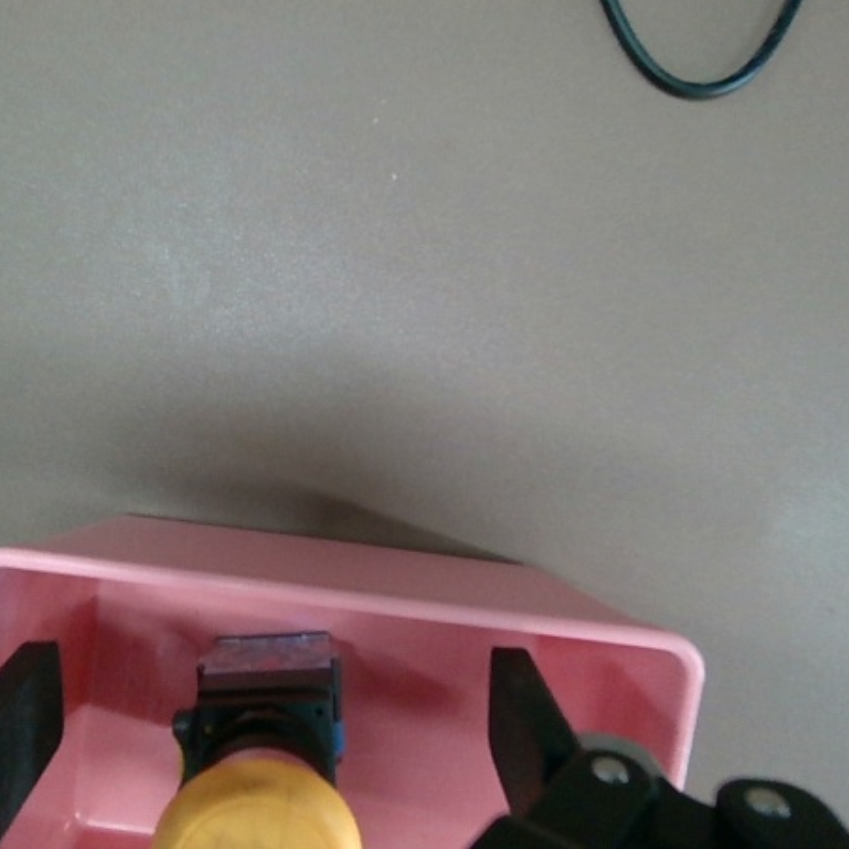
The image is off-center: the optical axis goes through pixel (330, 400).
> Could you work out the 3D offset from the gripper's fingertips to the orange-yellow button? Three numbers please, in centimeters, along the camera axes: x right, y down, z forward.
(-0.3, 1.2, -3.6)
